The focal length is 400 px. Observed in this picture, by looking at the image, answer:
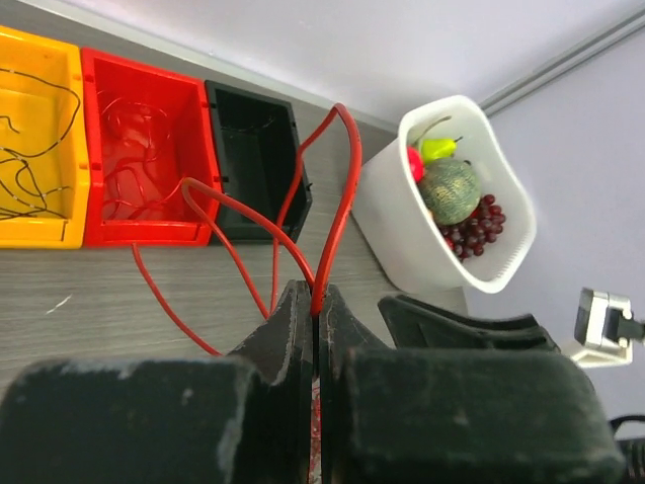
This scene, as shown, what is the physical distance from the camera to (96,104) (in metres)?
0.355

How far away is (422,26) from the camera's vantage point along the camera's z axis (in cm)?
59.0

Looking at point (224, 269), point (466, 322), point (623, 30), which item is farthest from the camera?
point (623, 30)

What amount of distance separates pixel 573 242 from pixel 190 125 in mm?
649

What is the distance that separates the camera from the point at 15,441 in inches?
1.15

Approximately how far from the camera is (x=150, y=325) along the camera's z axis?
1.307 feet

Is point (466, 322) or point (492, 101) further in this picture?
point (492, 101)

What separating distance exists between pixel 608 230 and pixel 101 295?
741 mm

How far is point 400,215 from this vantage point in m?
0.556

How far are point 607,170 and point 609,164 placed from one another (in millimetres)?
10

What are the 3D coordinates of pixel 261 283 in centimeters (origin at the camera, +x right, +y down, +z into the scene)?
(-7.6, 5.1, 49.6)

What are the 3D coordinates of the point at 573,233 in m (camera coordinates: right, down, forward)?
(0.440, -0.015, 0.690)

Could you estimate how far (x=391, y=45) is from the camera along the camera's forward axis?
2.018ft

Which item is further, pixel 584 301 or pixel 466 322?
pixel 466 322

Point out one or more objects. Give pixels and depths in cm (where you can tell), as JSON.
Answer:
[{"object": "red bin", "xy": [140, 151], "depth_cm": 44.6}, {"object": "black bin", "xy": [255, 151], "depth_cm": 55.3}, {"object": "thin red cable", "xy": [348, 195]}, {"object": "yellow bin", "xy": [36, 151], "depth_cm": 37.9}]

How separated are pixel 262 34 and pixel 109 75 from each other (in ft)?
0.810

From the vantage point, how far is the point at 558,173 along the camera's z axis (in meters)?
0.714

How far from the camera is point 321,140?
65.4 cm
